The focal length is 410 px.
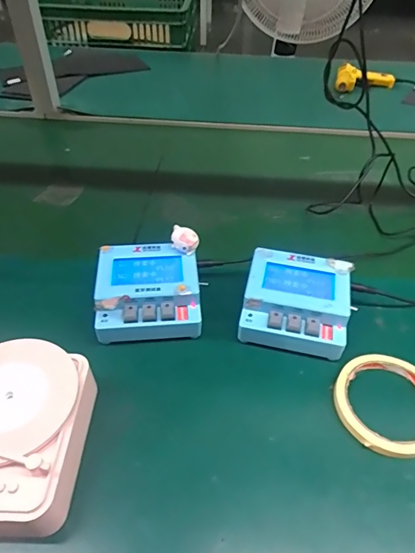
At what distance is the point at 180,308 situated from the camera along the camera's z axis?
15.87 inches

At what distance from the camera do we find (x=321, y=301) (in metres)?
0.387

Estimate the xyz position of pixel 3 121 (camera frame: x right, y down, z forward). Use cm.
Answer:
(-38.8, -29.4, 77.7)

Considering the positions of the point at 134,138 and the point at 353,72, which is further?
the point at 353,72

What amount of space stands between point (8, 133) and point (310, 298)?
2.441 ft

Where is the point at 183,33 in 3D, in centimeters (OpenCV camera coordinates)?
(-7.0, -70.6, 117.9)

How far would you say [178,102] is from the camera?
1.098m

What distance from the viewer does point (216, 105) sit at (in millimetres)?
1156

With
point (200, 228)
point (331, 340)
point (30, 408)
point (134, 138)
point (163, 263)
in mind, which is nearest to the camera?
point (30, 408)

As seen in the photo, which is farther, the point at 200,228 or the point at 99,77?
the point at 99,77

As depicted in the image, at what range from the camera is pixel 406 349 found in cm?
40.6

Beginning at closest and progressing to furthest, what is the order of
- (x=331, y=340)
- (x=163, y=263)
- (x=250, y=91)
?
1. (x=331, y=340)
2. (x=163, y=263)
3. (x=250, y=91)

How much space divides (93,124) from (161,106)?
1.198 ft

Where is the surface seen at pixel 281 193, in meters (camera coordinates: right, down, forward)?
(0.109, -0.122, 0.595)

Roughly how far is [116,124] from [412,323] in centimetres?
62.4

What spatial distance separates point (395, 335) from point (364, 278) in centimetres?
7.8

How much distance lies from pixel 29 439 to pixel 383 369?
1.018 ft

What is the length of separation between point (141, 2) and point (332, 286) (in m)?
1.740

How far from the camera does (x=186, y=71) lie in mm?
1045

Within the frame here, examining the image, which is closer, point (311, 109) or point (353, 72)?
point (353, 72)

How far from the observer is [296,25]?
120.0 centimetres

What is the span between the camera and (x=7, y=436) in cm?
29.1

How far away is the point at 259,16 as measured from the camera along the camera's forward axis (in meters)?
1.178
